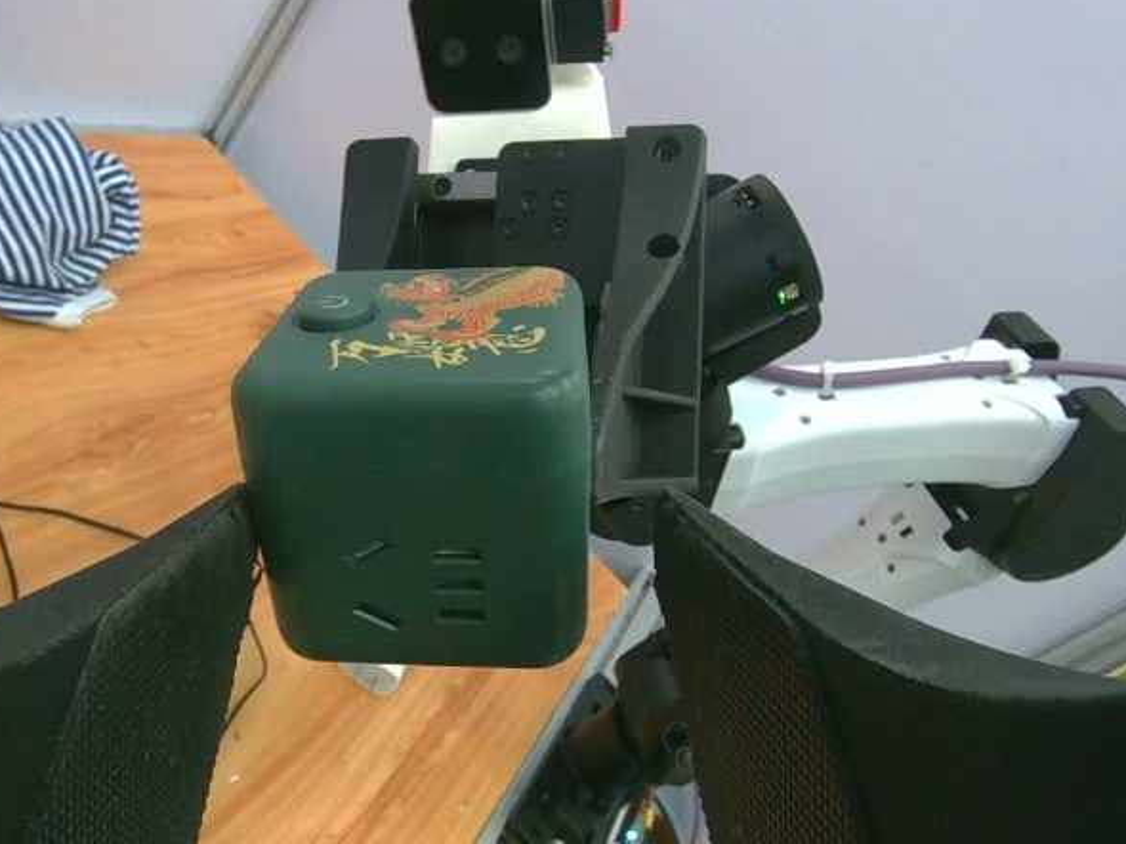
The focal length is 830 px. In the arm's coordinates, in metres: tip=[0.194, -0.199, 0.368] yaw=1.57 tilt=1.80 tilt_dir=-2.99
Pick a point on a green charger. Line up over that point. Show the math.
Green charger: pixel (413, 380)
Spot straight below the gripper: (455, 496)
Offset right in the picture ≈ -0.025 m
Offset up in the picture ≈ -0.016 m (measured in the arm's xy plane; from this camera angle, the point appears above the landing spot)
Picture right, in the arm's axes = (cos(yaw), sin(yaw)) = (cos(1.57), sin(1.57)) = (0.001, 1.000)
Picture up, in the arm's axes = (-sin(yaw), cos(yaw)) = (-1.000, 0.001)
Move = offset right × picture right + offset up × picture up = -0.025 × (0.001, 1.000) + (-0.016) × (-1.000, 0.001) = (0.016, -0.025) m
Goal = tip + move = (0.194, -0.199) + (0.016, -0.025) = (0.210, -0.224) m
Distance to move = √(0.016² + (-0.025)²) = 0.030 m
Lined up before moving (within 0.02 m)? 0.030 ≥ 0.02, so no
